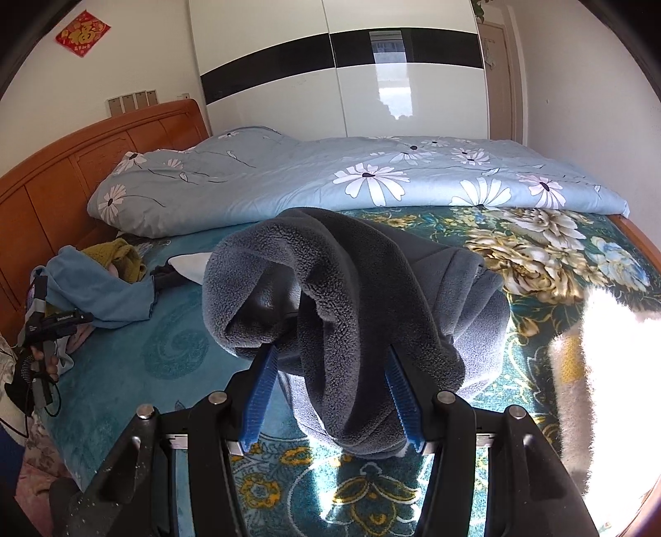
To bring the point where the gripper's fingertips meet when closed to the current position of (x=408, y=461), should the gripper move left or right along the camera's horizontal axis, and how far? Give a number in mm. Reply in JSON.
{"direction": "right", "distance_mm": 64}

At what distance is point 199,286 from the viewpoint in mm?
442

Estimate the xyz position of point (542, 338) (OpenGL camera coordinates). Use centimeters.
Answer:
(25.0, -6.5, -21.3)

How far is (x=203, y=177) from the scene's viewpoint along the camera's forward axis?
2.876ft

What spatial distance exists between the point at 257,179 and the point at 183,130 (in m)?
1.009

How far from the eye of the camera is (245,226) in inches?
24.36

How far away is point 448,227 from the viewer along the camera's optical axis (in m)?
0.442

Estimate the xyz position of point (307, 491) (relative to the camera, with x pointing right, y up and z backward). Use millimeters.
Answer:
(-18, -172, -156)

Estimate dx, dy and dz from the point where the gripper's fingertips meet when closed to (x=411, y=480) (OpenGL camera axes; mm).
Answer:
(65, -122, -21)

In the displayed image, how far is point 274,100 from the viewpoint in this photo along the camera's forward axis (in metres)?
1.432

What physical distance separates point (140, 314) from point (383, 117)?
1.733 m

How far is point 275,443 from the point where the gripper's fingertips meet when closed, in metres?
0.140

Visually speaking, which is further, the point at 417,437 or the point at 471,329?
the point at 471,329

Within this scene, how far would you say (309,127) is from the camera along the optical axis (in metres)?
1.546

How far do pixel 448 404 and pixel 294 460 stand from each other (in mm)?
176

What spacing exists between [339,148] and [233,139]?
23.76 inches

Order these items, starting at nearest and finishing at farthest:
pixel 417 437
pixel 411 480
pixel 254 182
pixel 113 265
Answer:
pixel 417 437 < pixel 411 480 < pixel 113 265 < pixel 254 182

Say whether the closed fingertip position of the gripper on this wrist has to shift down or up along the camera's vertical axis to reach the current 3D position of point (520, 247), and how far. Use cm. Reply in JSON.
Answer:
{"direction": "up", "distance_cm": 10.2}

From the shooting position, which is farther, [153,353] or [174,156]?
[174,156]

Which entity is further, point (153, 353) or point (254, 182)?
point (254, 182)

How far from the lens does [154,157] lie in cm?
81.3

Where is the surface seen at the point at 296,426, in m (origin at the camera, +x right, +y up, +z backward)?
(-0.031, -0.133, -0.208)

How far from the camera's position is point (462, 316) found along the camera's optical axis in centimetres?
16.3

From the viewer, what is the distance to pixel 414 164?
2.114ft

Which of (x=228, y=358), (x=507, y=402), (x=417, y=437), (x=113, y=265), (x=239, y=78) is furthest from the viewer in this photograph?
(x=239, y=78)

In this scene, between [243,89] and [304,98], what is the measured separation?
19.63 inches

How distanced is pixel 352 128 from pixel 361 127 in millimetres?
63
